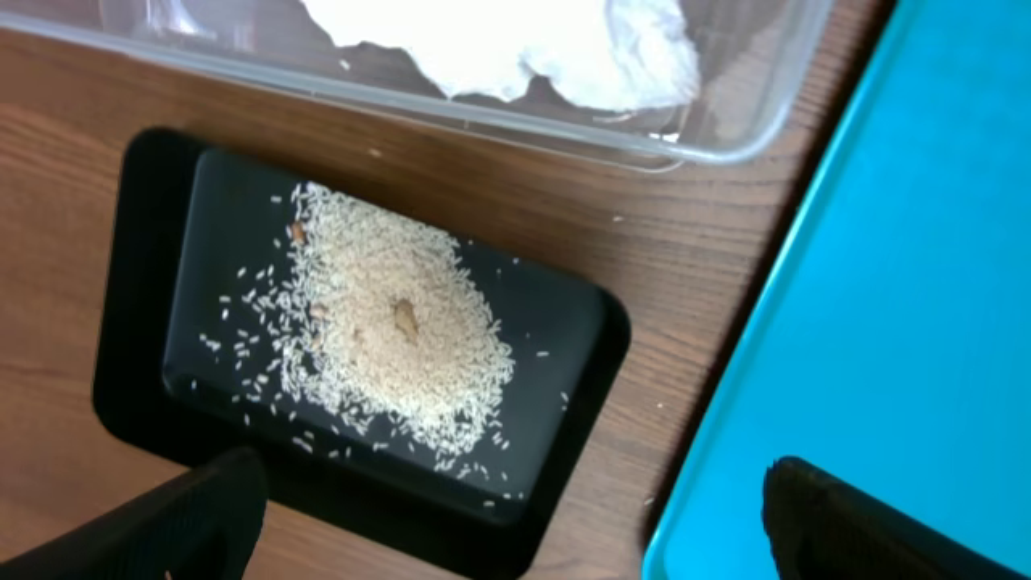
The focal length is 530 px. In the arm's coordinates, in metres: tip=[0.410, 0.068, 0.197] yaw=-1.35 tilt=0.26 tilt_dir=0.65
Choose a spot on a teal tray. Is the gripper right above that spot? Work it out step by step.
Teal tray: at (875, 384)
Where the gripper would land: (557, 276)
Offset right in the image ~ 0.175 m
Offset up in the image ~ -0.054 m
Image right, in the arm's axes = (cos(yaw), sin(yaw)) = (cos(-1.35), sin(-1.35)) = (0.219, -0.976)
Image up, in the arm's axes = (-sin(yaw), cos(yaw)) = (0.976, 0.219)
Move = offset right * image right + offset up * image up = 0.175 * (0.219, -0.976) + (-0.054) * (0.976, 0.219) = (-0.014, -0.183) m
New position = tip + move = (0.410, 0.068) + (-0.014, -0.183) = (0.396, -0.115) m
Distance to move = sqrt((-0.014)**2 + (-0.183)**2) = 0.184 m
Lined up (within 0.02 m)? 0.184 >= 0.02, so no
